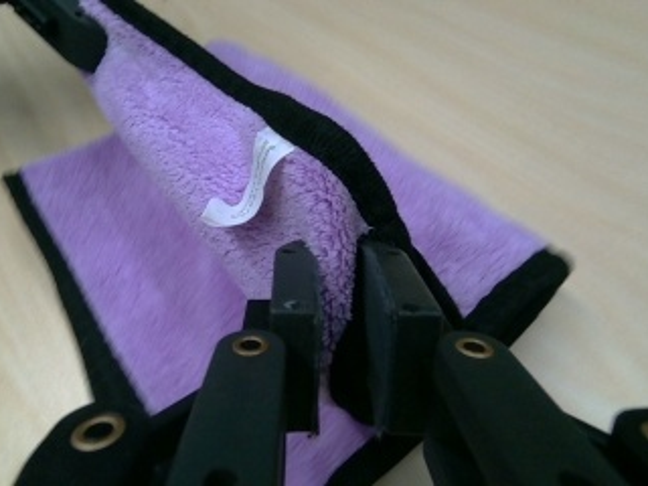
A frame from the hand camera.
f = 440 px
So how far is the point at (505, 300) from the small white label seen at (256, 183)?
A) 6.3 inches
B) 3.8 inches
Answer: B)
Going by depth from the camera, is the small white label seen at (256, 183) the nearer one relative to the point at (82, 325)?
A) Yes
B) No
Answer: A)
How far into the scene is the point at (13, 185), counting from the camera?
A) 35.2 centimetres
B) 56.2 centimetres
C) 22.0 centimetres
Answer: C)
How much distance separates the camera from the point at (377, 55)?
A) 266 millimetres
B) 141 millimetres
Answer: A)
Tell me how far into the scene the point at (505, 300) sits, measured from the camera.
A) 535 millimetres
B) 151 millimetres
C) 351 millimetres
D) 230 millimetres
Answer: B)
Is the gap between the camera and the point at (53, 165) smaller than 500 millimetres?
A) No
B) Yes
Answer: B)
